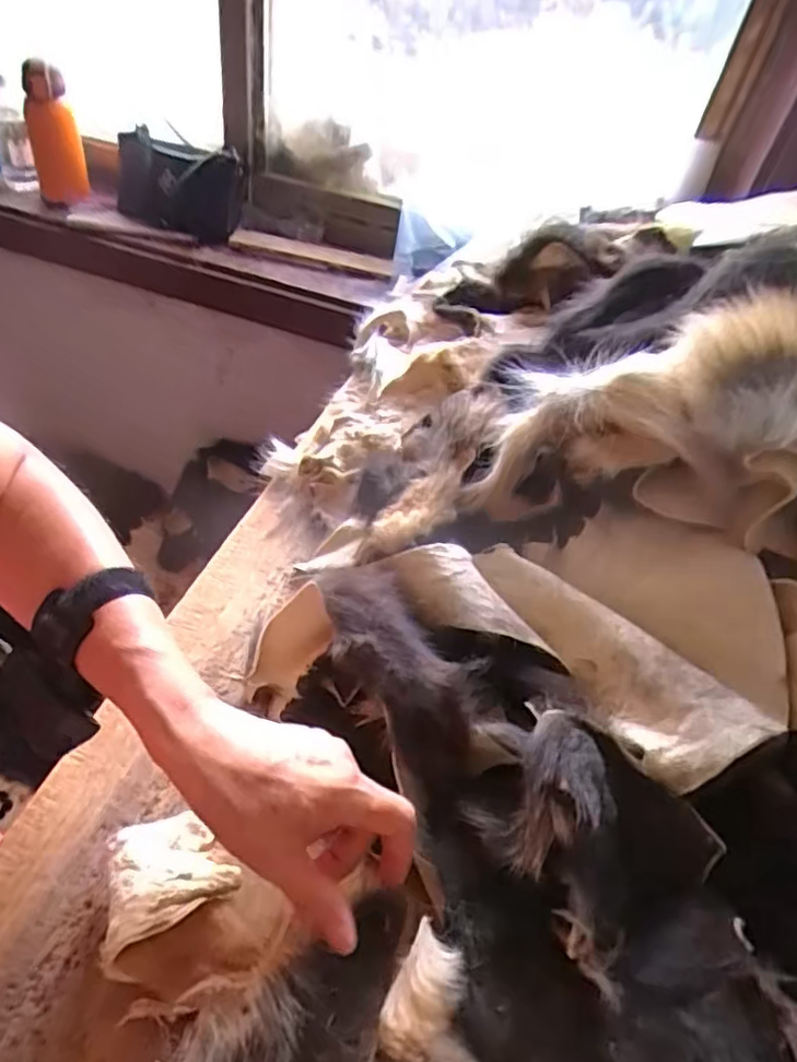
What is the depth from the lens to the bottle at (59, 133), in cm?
106.5
